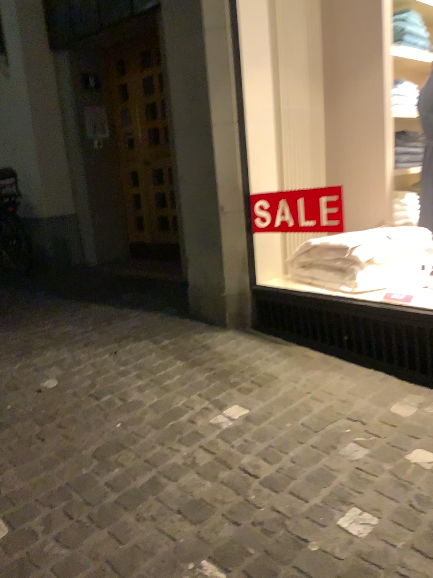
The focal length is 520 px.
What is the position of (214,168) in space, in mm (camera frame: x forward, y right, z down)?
(3237, -12, -757)

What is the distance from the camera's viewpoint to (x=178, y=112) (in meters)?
3.29

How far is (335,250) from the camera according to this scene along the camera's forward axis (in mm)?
2996

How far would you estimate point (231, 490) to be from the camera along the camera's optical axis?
1.86m

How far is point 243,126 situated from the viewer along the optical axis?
3208 mm

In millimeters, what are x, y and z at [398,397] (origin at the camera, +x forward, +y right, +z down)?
(2444, 859, 515)

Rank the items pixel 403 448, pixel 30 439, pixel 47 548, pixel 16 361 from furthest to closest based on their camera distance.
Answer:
1. pixel 16 361
2. pixel 30 439
3. pixel 403 448
4. pixel 47 548

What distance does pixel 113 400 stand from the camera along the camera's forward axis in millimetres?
2587

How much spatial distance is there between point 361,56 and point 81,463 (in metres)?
3.19

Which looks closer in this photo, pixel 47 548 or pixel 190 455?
pixel 47 548

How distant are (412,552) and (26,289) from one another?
4.15 meters

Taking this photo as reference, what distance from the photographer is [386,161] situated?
3.64m

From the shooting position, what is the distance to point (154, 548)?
1.61 metres

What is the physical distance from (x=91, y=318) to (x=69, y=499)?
2119 mm

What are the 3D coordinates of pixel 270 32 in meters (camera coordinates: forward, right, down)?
(3.33, 0.35, -1.65)

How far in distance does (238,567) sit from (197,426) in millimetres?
811

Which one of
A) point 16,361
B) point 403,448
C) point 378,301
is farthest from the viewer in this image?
point 16,361

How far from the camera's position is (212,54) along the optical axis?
3081mm

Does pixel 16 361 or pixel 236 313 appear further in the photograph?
pixel 236 313

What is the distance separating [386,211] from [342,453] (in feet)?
7.19

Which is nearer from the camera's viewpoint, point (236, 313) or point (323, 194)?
point (323, 194)

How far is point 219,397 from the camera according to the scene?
254 cm

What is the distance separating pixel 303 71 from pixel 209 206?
1.23m
